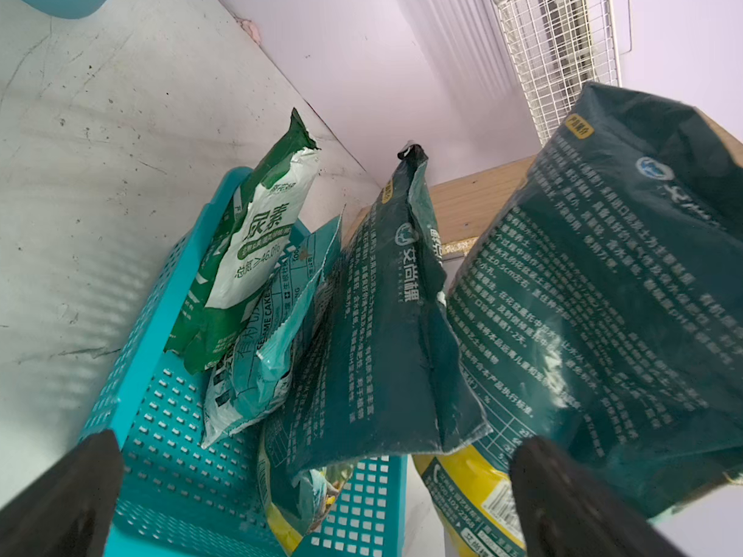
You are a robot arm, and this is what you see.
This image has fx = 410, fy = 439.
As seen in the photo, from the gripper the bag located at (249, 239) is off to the left.
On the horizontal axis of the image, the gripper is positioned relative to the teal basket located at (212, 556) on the right.
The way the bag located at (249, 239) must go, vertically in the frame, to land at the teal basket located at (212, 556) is down.
